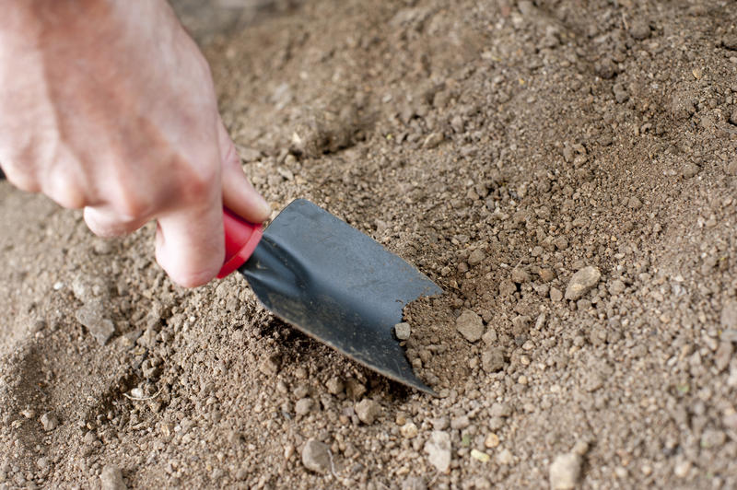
what depth is the red trowel handle at
Answer:
Roughly 432 mm from the viewpoint.
what depth is the spot at pixel (x=29, y=359) at
Answer:
Roughly 492 mm from the viewpoint.
what depth is the garden trowel at (x=329, y=284) at
Answer:
Roughly 462 mm from the viewpoint.
what depth is the spot at pixel (x=258, y=409) at
Answer:
Roughly 436 mm from the viewpoint.
what depth is the spot at pixel (x=354, y=331) at
Answer:
Roughly 445 mm from the viewpoint.
what depth is the spot at pixel (x=451, y=104) at
Answer:
Roughly 554 mm from the viewpoint.
Tell me how far it is between the garden trowel at (x=329, y=284) and the red trowel handle at (x=238, y=241).
Answer:
Roughly 53 mm in a straight line.
what's the real distance the spot at pixel (x=354, y=331) to the spot at pixel (x=451, y=104)
Answer:
Looks like 170 mm.
